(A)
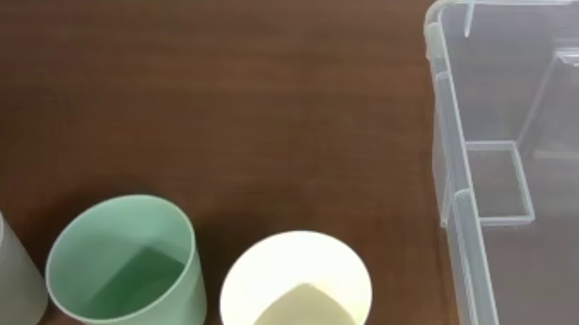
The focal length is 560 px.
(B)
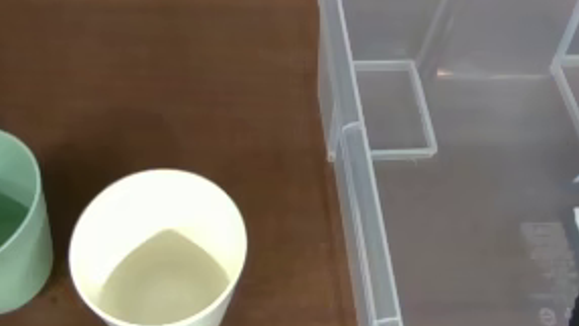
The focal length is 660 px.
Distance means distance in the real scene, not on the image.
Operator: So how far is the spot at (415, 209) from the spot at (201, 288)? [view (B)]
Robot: Straight-line distance, the spot at (415, 209) to the spot at (201, 288): 13.9 cm.
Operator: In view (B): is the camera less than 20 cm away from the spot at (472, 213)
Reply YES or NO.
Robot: NO.
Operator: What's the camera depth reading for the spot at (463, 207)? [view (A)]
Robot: The spot at (463, 207) has a depth from the camera of 25.8 cm.
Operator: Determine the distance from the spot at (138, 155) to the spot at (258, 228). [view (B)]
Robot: The spot at (258, 228) lies at a distance from the spot at (138, 155) of about 9.1 cm.
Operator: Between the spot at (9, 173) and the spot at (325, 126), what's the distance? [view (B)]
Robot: A straight line from the spot at (9, 173) to the spot at (325, 126) would be 19.8 cm long.
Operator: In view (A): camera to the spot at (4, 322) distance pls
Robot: From the lens, the spot at (4, 322) is about 35.3 cm away.
